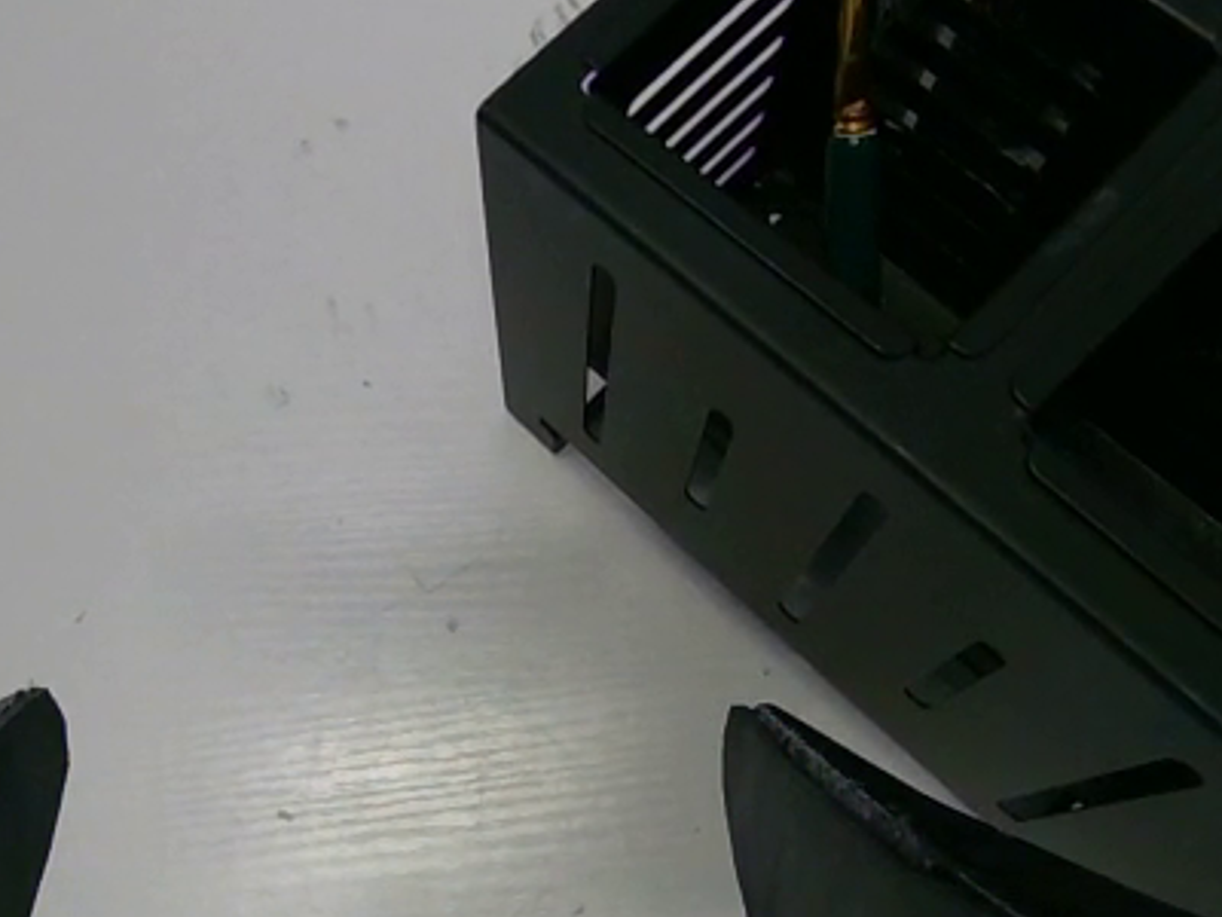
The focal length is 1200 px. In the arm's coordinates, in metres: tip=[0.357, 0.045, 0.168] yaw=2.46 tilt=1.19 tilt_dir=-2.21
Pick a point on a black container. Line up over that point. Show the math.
Black container: pixel (1073, 499)
Spot straight below the gripper: (485, 842)
Offset right in the picture ≈ 0.098 m
Offset up in the picture ≈ 0.038 m
Picture right, in the arm's axes = (cos(yaw), sin(yaw)) = (cos(2.46), sin(2.46)) = (-0.777, 0.630)
Picture up, in the arm's axes = (-sin(yaw), cos(yaw)) = (-0.630, -0.777)
Move = offset right · picture right + offset up · picture up = 0.098 · (-0.777, 0.630) + 0.038 · (-0.630, -0.777) = (-0.100, 0.032) m
Target = tip + move = (0.357, 0.045) + (-0.100, 0.032) = (0.257, 0.077) m
Length of the move = √((-0.100)² + 0.032²) = 0.105 m
Lined up already (within 0.02 m)? 0.105 ≥ 0.02, so no
